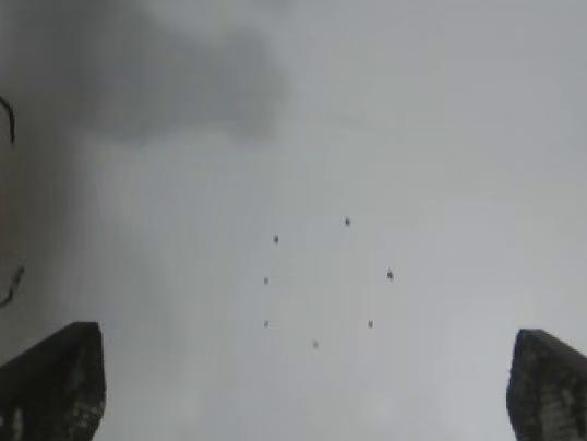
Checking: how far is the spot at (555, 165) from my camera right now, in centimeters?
33.1cm
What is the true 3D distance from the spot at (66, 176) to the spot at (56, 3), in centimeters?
10.6cm
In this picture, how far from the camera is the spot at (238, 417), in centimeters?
35.5cm
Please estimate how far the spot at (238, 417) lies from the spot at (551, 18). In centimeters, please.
30.8cm
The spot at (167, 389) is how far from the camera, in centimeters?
35.8cm
